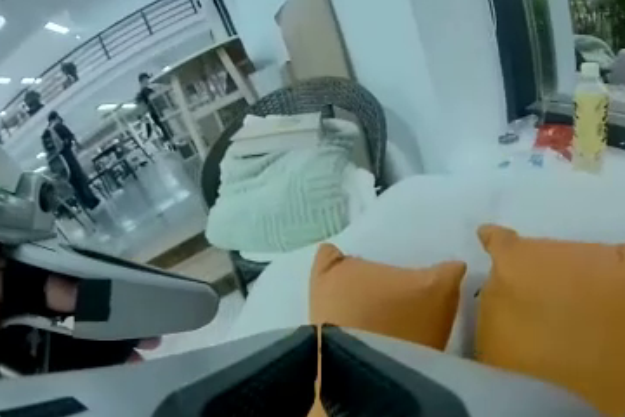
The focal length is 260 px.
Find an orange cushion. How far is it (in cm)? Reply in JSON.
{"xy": [403, 303], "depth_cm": 24.5}
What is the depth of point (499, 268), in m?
0.194
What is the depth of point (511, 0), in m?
0.478
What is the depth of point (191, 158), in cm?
287.3
